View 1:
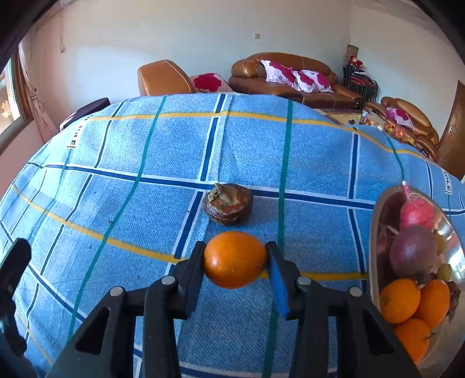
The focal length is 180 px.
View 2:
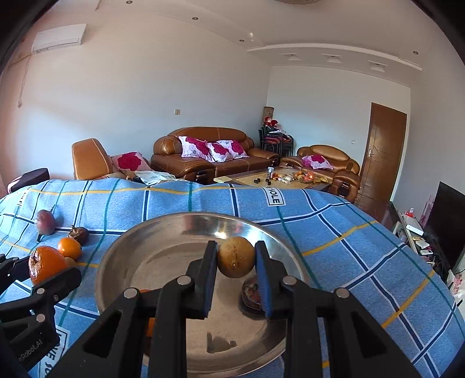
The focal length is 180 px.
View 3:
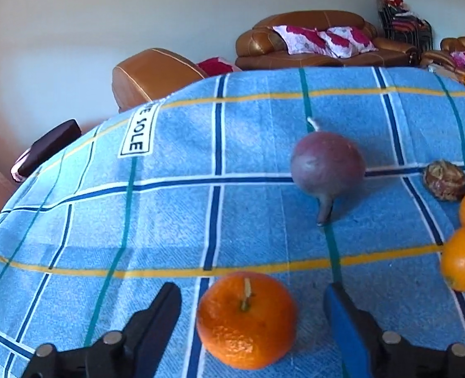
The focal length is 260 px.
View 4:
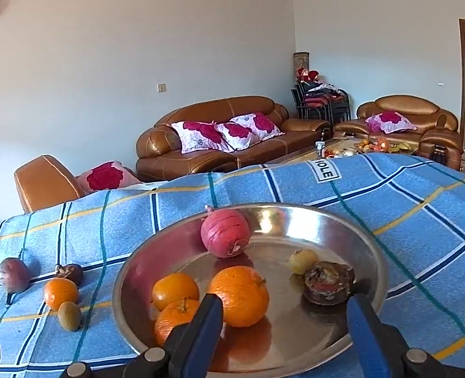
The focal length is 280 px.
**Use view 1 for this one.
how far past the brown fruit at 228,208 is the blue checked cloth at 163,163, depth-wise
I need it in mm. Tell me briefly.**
47 millimeters.

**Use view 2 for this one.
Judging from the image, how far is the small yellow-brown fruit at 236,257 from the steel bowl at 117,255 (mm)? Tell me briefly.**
They're about 162 millimeters apart.

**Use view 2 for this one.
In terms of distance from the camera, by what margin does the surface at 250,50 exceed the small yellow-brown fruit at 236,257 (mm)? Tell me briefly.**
The surface at 250,50 is 2814 millimeters farther back.

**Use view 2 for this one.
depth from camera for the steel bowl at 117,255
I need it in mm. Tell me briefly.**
About 174 millimeters from the camera.

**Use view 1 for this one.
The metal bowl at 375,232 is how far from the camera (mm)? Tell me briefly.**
It's about 98 millimeters away.

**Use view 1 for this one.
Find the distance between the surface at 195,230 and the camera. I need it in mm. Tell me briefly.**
It's 145 millimeters away.

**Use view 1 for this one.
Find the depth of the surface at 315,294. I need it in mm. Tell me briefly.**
Roughly 63 millimeters.

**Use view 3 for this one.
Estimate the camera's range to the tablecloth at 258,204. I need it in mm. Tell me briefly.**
Looks like 184 millimeters.

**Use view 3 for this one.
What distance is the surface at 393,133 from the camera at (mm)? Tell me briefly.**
Around 189 millimeters.

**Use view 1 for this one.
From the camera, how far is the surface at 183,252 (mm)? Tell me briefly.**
Roughly 132 millimeters.

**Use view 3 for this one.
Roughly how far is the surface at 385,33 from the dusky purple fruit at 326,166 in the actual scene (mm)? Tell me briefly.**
Around 4097 millimeters.

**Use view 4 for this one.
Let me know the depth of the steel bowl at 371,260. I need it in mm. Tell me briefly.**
That's 209 millimeters.

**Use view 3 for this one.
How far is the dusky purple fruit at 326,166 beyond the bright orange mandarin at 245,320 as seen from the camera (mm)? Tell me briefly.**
Estimated 60 millimeters.

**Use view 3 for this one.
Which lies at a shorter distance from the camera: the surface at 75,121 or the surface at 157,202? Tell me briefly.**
I'd say the surface at 157,202.

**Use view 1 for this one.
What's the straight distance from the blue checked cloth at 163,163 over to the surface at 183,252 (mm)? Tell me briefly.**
105 millimeters

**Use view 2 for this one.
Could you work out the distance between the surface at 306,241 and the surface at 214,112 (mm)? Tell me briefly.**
My estimate is 3302 millimeters.

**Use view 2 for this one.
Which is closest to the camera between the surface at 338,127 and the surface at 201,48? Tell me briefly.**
That would be the surface at 201,48.

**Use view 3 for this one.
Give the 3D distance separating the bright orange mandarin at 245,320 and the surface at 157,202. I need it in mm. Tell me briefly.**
132 millimeters

